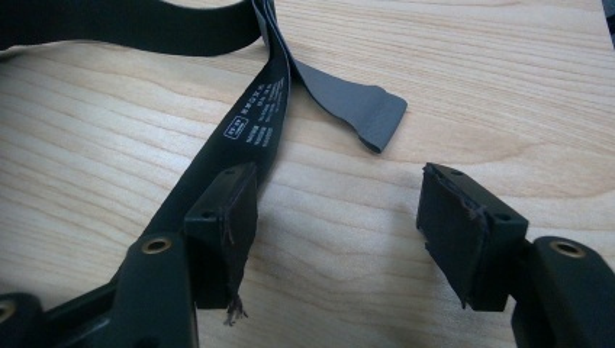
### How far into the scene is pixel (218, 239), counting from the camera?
6.5 cm

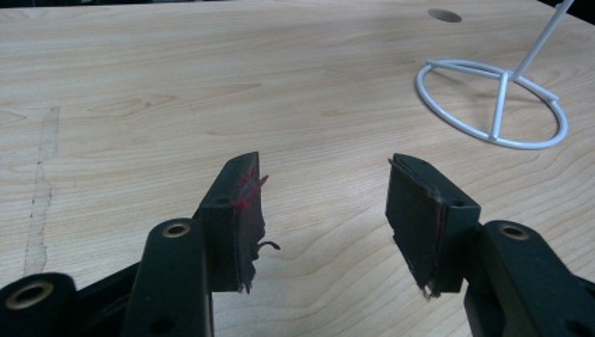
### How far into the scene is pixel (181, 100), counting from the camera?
24.1 cm

